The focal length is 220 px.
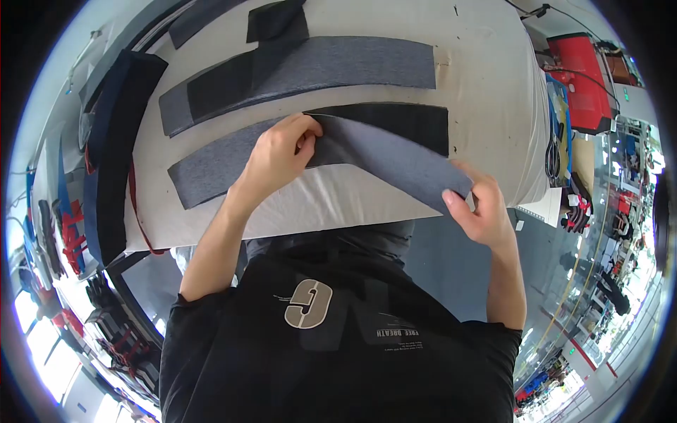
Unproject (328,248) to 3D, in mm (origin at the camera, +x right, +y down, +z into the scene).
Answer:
(-18, 52, 412)

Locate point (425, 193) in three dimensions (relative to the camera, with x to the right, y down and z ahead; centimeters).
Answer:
(10.5, -3.3, 24.5)

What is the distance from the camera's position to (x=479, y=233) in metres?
0.198

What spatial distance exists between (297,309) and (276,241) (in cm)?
19.9

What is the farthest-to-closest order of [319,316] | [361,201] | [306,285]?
1. [361,201]
2. [306,285]
3. [319,316]

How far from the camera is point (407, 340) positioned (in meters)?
0.225

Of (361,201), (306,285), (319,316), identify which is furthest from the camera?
(361,201)

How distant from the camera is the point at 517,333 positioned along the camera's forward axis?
8.87 inches

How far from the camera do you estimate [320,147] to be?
1.024ft

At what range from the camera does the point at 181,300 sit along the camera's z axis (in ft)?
0.808

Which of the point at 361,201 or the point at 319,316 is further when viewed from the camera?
the point at 361,201

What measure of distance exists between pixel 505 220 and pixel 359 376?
232mm

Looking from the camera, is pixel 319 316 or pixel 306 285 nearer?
pixel 319 316

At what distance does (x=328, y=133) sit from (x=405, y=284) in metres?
0.270

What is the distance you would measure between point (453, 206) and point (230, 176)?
0.323 meters

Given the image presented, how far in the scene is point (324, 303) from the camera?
28.5 centimetres

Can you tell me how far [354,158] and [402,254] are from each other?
0.273 metres

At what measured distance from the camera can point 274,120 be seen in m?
0.295

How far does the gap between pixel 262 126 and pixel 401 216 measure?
0.281m

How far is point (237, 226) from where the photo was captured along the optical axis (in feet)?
0.851

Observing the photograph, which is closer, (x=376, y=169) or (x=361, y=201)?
(x=376, y=169)

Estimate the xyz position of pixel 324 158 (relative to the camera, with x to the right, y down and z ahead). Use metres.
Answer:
(-0.021, -0.094, 0.319)

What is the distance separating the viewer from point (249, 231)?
0.377 m
